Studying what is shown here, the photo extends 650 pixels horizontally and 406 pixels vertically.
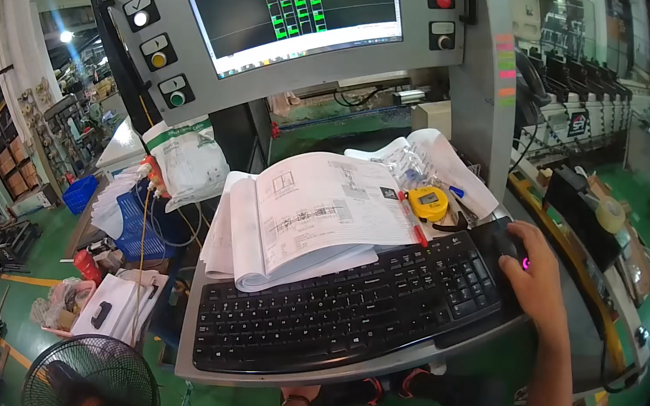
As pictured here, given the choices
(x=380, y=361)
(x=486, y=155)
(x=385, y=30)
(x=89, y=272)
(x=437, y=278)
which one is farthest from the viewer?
(x=89, y=272)

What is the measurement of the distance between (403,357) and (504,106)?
455 millimetres

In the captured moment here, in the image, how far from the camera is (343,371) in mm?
288

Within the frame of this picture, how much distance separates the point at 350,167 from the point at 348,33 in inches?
9.52

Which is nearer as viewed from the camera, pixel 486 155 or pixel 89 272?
pixel 486 155

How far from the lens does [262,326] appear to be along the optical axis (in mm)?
331

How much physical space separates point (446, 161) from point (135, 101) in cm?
86.4

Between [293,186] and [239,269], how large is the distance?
153 mm

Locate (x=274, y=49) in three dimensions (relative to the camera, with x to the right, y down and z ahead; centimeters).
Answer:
(-8.2, -26.2, 39.4)

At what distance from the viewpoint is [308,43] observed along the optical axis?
39.6 cm

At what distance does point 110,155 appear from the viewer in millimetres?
1503

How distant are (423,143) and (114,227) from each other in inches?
42.66

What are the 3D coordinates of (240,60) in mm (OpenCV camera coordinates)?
(-142, -246, 397)

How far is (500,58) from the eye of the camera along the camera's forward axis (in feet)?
1.148

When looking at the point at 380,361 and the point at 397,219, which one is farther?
the point at 397,219

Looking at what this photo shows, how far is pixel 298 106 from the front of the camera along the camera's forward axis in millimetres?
3825

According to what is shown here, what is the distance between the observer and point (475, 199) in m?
0.446

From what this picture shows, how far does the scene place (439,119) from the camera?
1.317 metres

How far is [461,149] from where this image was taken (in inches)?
21.87

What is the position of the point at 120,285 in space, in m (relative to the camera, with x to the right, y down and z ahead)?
(-0.753, 0.326, 0.746)

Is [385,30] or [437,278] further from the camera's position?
[385,30]

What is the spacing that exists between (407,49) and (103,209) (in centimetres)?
104.2

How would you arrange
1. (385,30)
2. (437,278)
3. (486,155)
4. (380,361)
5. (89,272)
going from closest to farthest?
(380,361), (437,278), (385,30), (486,155), (89,272)
